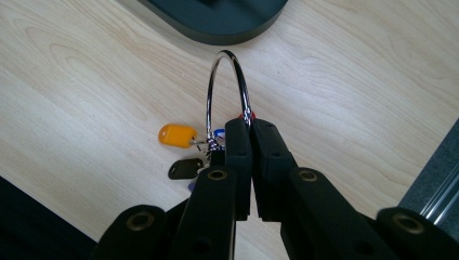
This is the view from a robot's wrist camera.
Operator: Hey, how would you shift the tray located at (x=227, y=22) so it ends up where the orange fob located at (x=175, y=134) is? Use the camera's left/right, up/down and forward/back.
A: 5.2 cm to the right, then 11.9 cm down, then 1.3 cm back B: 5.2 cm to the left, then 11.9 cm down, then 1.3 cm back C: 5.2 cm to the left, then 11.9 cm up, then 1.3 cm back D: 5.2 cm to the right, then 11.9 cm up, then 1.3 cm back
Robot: B
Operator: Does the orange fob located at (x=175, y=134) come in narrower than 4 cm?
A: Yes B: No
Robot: A
